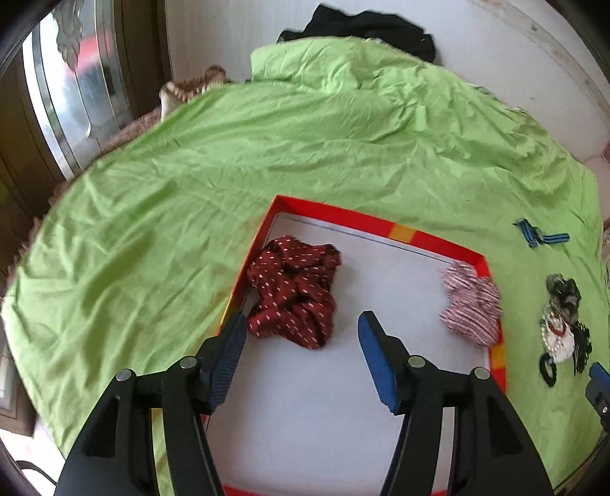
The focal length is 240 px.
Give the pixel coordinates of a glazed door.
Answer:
[73, 84]

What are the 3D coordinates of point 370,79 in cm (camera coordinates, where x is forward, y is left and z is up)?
(38.2, -14.4, 37.5)

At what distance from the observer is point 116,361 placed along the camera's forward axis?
136 mm

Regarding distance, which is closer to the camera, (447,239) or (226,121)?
(447,239)

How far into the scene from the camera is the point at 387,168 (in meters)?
0.335

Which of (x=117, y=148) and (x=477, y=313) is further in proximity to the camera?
(x=117, y=148)

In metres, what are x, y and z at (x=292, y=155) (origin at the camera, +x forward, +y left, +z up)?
(0.315, 0.015, 0.143)

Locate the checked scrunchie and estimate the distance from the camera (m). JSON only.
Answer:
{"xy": [471, 305], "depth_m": 0.183}

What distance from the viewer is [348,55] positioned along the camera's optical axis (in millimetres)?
351

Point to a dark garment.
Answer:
(366, 31)

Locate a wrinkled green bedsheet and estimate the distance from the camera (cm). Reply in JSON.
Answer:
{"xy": [267, 160], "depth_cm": 30.1}

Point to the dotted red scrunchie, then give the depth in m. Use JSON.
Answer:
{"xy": [292, 292], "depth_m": 0.167}

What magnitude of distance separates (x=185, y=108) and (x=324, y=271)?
409mm

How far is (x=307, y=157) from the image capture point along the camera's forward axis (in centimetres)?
31.6

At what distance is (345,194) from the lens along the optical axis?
0.285 metres

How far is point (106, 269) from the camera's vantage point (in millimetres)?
170

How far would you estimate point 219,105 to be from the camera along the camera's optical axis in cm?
36.0

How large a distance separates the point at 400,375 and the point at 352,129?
1.294ft

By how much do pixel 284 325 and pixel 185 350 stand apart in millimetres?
85

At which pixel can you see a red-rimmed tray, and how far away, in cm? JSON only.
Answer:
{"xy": [397, 231], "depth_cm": 23.6}

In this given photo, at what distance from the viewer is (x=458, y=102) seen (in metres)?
0.331

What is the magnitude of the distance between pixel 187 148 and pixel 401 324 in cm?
38.0
